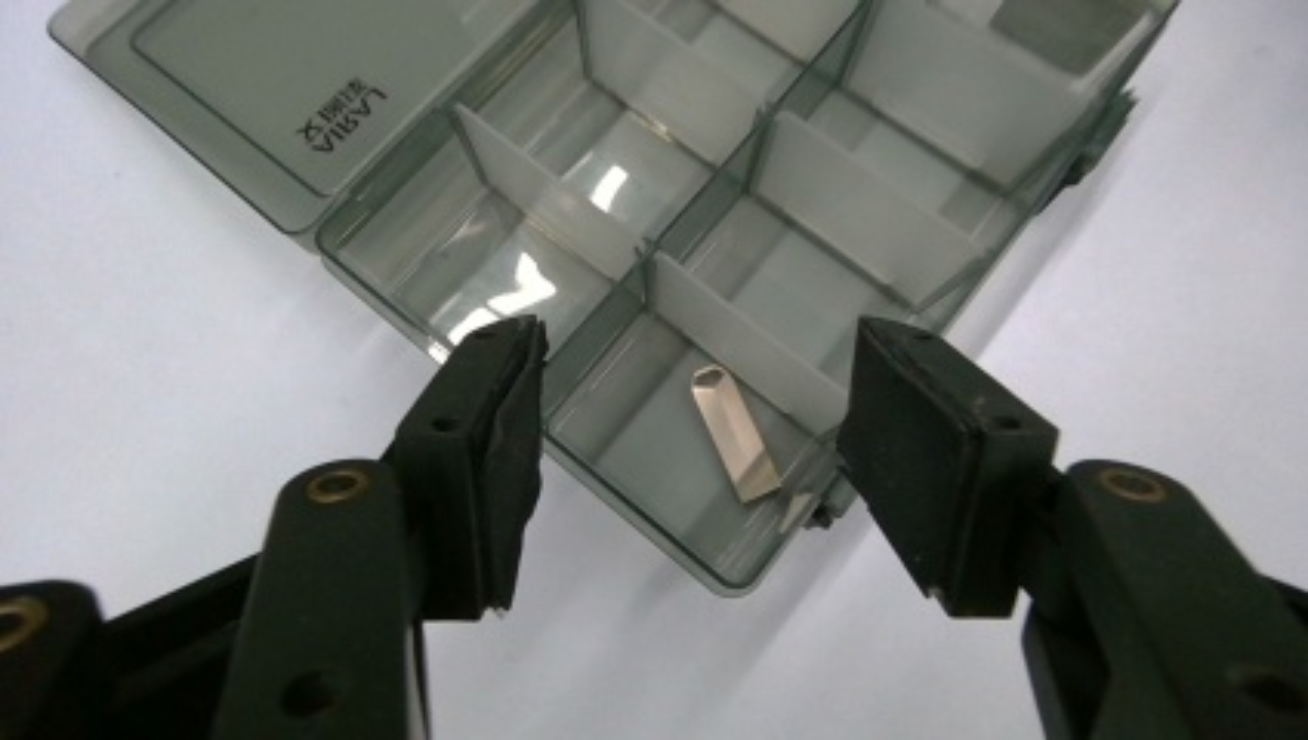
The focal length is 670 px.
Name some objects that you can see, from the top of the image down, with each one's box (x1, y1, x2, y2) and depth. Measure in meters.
gray plastic compartment box: [52, 0, 1175, 595]; 0.205 m
small metal piece: [691, 364, 780, 503]; 0.185 m
small metal piece: [305, 469, 370, 506]; 0.083 m
small metal piece: [1098, 469, 1166, 503]; 0.080 m

